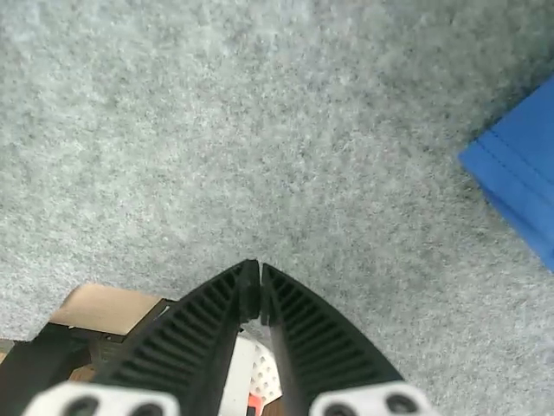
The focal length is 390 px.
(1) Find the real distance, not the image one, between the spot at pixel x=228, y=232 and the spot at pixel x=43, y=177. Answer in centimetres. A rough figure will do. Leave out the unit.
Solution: 10
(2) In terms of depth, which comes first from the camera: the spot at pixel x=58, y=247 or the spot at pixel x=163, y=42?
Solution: spot at pixel x=163, y=42
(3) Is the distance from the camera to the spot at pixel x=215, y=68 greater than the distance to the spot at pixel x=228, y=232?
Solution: no
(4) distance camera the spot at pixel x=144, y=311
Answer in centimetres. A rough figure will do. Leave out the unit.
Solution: 26
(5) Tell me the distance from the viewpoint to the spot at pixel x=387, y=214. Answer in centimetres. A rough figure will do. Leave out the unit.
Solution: 20
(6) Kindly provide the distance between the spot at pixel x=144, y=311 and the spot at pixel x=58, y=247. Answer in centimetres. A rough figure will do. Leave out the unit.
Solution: 7
